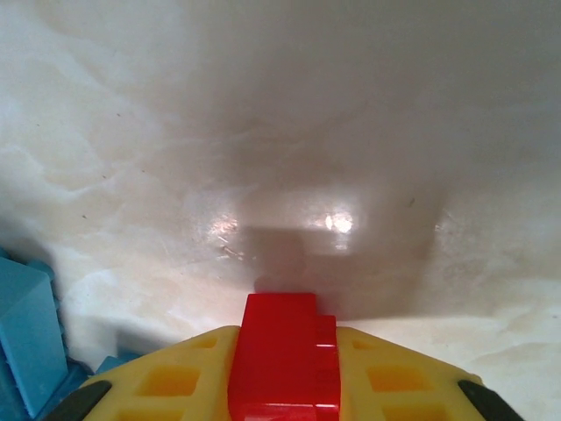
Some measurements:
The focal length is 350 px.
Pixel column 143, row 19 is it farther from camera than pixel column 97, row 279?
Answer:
Nope
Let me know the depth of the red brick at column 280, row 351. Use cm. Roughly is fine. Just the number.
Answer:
8
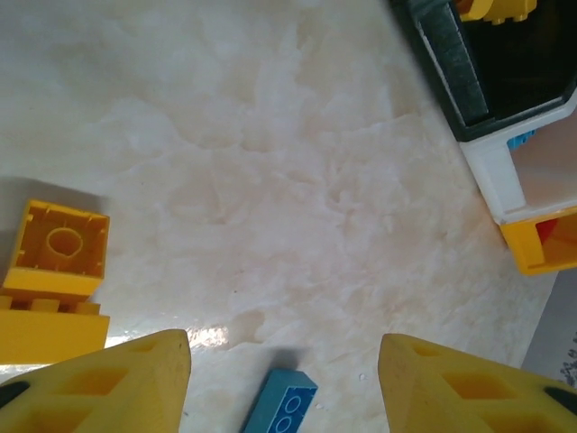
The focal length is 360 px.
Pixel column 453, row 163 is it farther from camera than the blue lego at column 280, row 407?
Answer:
Yep
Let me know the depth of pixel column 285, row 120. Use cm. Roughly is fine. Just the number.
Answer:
21
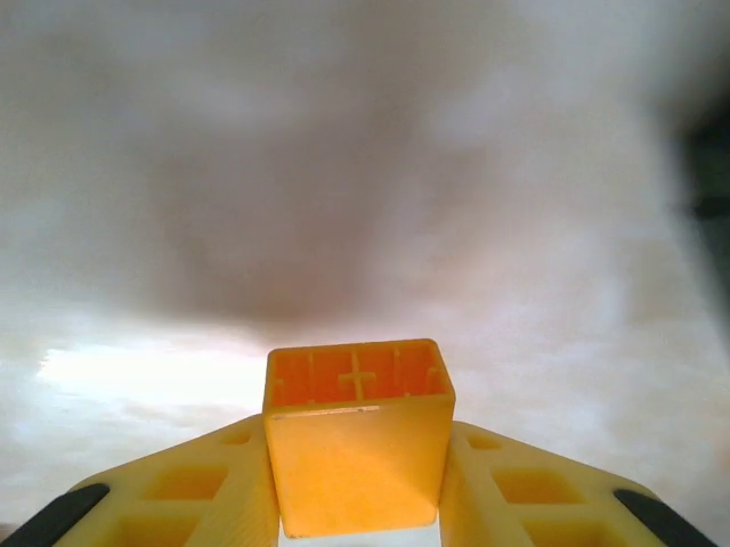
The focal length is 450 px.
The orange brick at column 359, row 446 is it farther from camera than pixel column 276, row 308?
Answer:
Nope
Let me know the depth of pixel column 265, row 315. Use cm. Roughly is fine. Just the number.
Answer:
11
